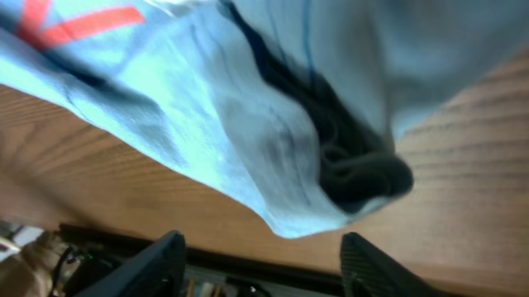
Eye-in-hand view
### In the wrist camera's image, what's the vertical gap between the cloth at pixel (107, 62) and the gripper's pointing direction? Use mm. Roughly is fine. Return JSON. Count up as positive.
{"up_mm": 56}

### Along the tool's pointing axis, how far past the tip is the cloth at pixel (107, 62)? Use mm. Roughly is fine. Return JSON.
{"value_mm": 53}

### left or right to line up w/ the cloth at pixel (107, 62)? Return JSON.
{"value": "left"}

